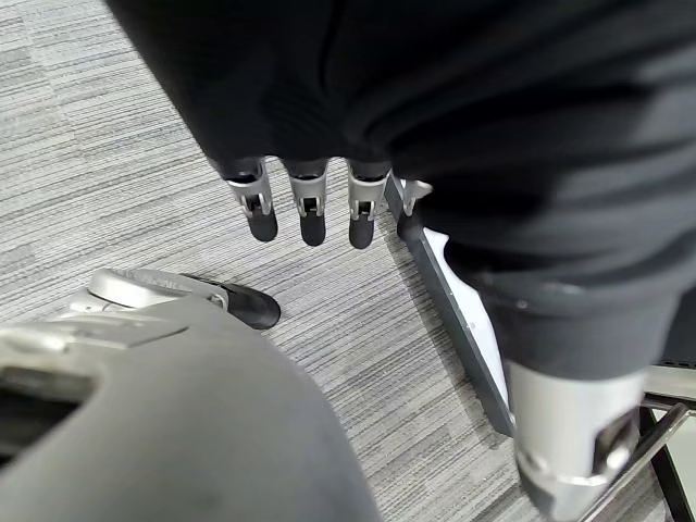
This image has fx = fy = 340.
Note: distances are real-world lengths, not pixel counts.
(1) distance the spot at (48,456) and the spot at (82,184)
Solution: About 23.2 in
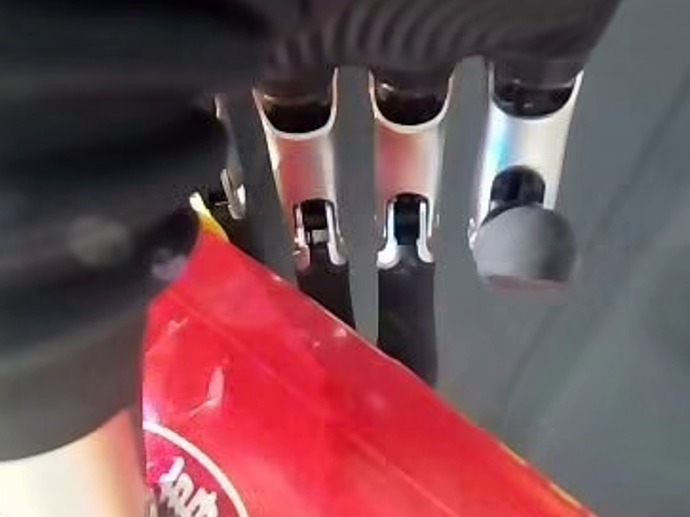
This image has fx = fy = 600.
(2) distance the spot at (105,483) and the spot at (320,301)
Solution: About 3.1 in
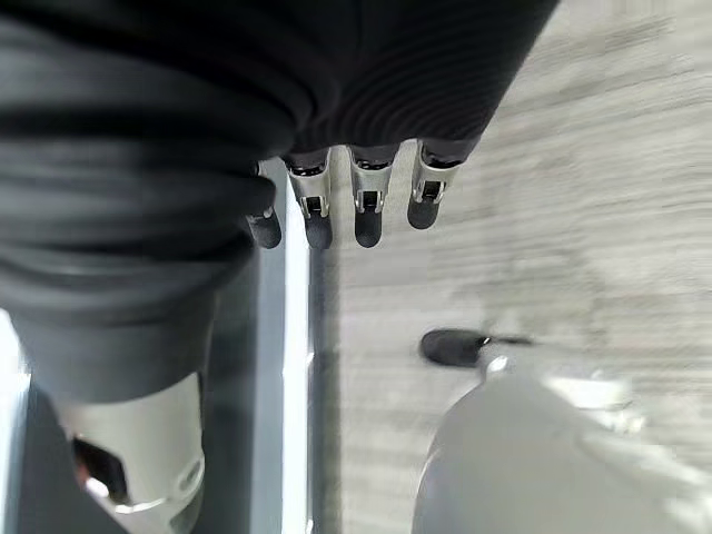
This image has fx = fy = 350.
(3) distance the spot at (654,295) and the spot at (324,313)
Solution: About 19.4 in
